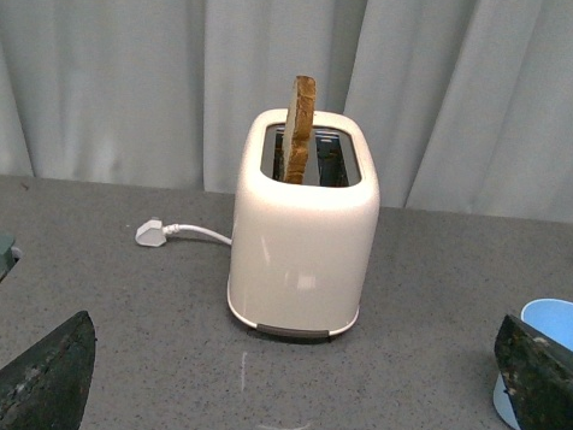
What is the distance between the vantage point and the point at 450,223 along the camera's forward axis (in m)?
0.721

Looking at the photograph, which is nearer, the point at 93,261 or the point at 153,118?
the point at 93,261

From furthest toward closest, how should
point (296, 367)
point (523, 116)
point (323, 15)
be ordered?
point (523, 116) > point (323, 15) > point (296, 367)

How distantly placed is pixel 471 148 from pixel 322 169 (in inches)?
10.35

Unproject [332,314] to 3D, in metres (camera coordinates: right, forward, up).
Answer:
(0.044, 0.460, -0.096)

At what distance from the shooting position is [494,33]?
0.599 metres

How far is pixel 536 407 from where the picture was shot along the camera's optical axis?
0.290 ft

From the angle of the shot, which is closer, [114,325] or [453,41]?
[114,325]

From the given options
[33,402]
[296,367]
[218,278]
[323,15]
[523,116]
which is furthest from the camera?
[523,116]

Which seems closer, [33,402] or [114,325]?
[33,402]

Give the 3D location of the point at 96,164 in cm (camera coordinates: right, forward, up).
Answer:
(-29.2, 72.4, 7.8)

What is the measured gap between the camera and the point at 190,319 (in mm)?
489

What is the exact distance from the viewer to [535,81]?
25.36 inches

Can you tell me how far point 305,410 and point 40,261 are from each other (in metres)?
0.359

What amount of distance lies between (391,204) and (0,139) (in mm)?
595

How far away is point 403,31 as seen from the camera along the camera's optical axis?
0.606 m

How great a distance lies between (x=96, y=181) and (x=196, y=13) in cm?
29.7

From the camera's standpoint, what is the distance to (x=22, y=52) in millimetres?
637

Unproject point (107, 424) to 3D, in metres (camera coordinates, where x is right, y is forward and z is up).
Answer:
(-0.147, 0.374, -0.172)

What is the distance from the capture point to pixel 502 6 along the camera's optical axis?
58.4 centimetres

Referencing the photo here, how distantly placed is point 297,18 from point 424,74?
0.178 meters

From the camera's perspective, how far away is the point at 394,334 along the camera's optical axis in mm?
504

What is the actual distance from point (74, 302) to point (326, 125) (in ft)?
1.091
